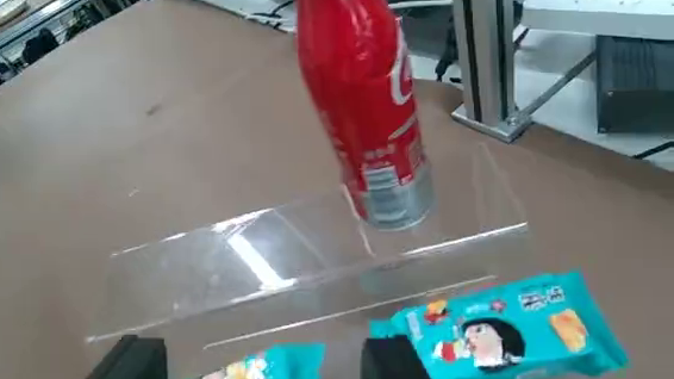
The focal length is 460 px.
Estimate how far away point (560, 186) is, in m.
0.438
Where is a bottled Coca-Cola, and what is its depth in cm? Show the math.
Position in the image: (360, 72)
Opposite edges: (302, 76), (410, 57)
Apparent size = √((410 − 302)² + (76 − 57)²) = 110 px
Actual size ≈ 5.1 cm
Depth = focal length × actual size / apparent size = 460 × 5.1 / 110 = 21.3 cm
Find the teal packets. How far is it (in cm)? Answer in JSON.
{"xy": [498, 334], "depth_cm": 23.8}
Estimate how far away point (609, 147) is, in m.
0.452
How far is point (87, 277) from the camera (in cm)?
58.6
